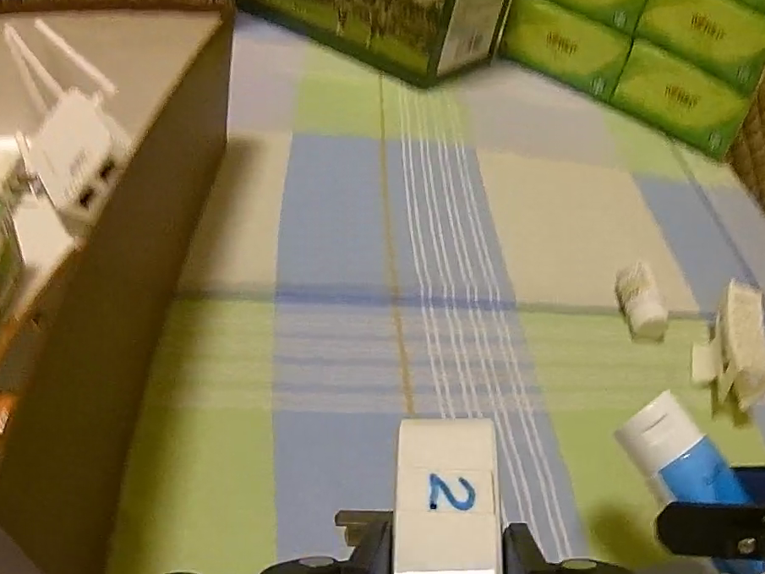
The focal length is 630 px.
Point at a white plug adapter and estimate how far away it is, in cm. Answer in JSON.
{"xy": [445, 522], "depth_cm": 13.3}
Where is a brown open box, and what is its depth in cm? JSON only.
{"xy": [147, 252], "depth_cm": 26.3}
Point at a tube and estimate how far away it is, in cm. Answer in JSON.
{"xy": [680, 459], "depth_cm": 22.2}
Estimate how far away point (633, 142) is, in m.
0.575
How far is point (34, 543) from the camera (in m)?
0.157
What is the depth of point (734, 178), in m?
0.587
